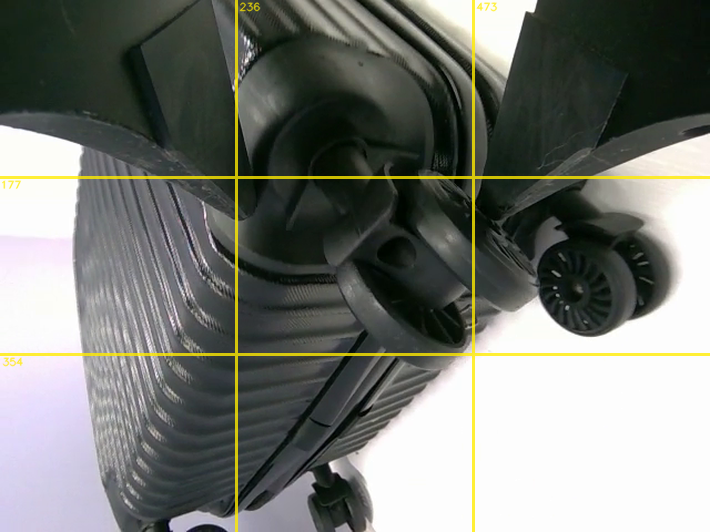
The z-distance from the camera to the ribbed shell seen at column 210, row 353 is 0.16 meters.
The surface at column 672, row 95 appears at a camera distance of 0.06 meters.
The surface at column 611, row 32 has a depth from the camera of 0.08 meters.
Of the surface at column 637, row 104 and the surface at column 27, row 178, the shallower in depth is the surface at column 637, row 104.
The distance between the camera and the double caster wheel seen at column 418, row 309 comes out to 0.12 meters.
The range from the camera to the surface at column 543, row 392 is 0.26 meters.
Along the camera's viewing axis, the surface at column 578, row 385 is 0.25 meters out.
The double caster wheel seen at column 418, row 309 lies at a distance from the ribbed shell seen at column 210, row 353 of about 0.09 meters.
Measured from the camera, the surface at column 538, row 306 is 0.26 meters away.
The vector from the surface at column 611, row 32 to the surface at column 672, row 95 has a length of 0.02 meters.
